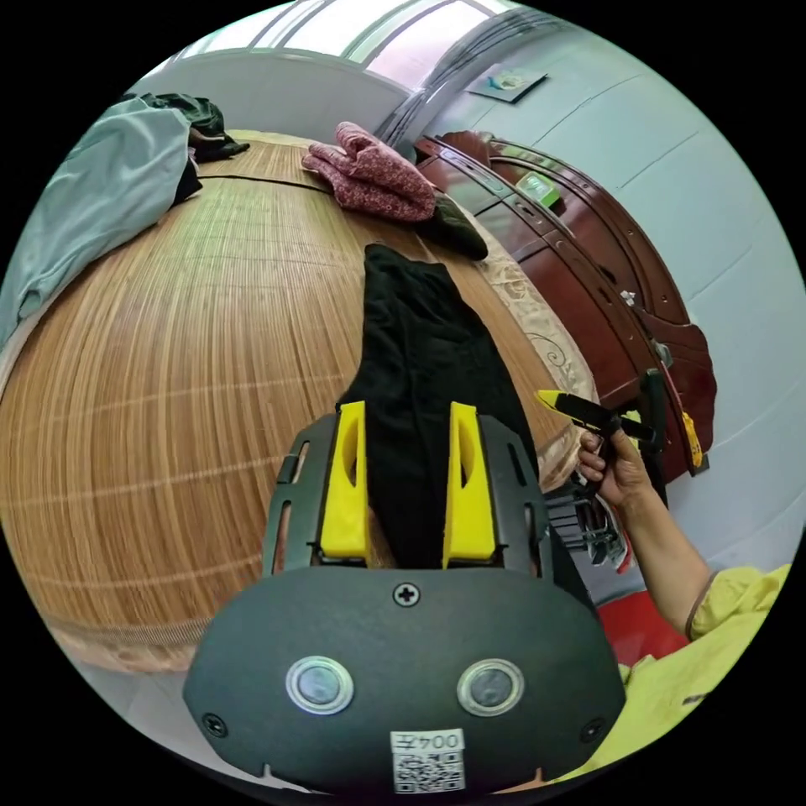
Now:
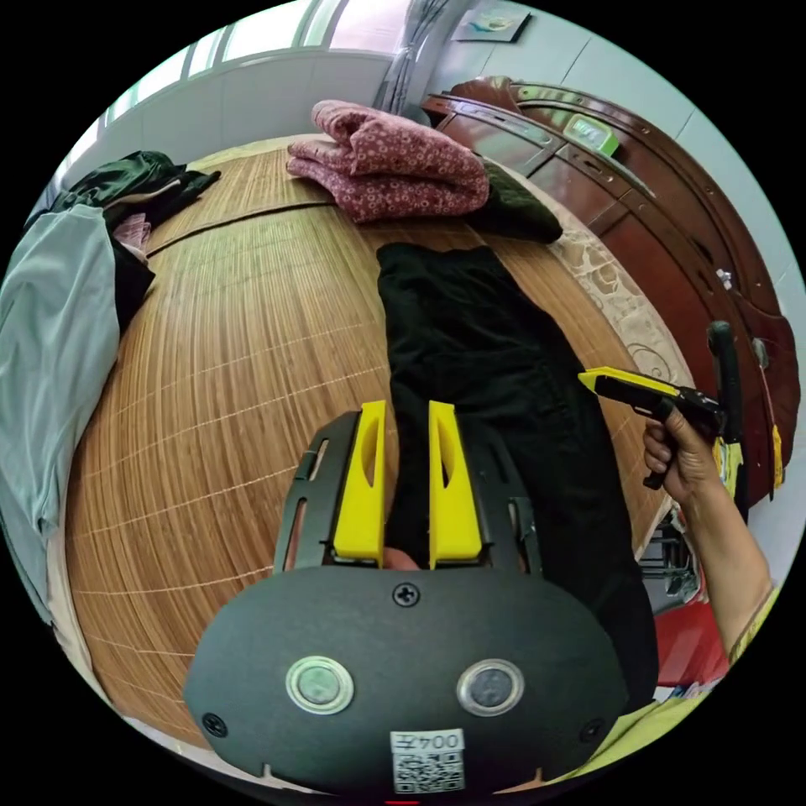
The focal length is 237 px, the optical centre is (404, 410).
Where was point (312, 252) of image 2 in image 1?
[311, 213]
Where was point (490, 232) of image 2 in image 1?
[431, 242]
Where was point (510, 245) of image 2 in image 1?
[446, 255]
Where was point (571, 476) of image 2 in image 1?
[460, 354]
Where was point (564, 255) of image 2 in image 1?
[485, 269]
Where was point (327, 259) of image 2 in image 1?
[319, 219]
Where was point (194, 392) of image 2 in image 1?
[221, 247]
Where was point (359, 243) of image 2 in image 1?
[341, 218]
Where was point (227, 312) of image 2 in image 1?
[252, 222]
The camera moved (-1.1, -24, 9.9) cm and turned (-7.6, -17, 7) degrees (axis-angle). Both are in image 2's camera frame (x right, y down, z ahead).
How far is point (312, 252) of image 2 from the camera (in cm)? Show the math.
In image 1: (311, 213)
Lens distortion: too large to triangulate
Depth by eye ≈ 29.9 cm
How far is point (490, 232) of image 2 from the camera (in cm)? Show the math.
In image 1: (431, 242)
Lens distortion: too large to triangulate
Depth by eye ≈ 45.5 cm
